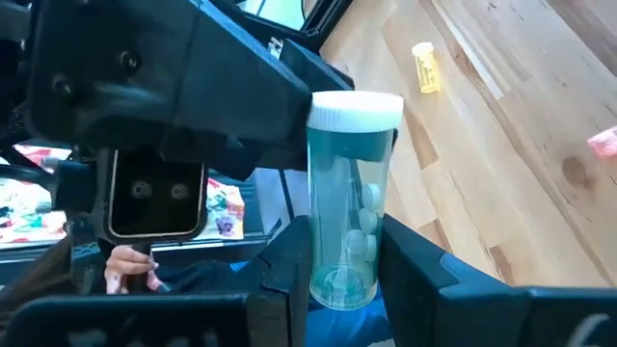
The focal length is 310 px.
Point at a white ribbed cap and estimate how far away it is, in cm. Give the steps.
Position in the image: (348, 111)
Edges: (310, 111), (402, 111)
Span in the image = 402 - 310 = 92 px
Physical span: about 2.5 cm
Depth = focal length * physical span / span in the image = 310 * 2.5 / 92 = 8.4 cm
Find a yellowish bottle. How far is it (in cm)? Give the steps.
Position in the image: (422, 51)
Edges: (421, 43), (432, 91)
Span in the image = sqrt((432 - 421)^2 + (91 - 43)^2) = 49 px
Physical span: about 6.6 cm
Depth = focal length * physical span / span in the image = 310 * 6.6 / 49 = 41.8 cm
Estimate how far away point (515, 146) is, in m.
0.335
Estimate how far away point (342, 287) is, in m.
0.096
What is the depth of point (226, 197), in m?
2.445
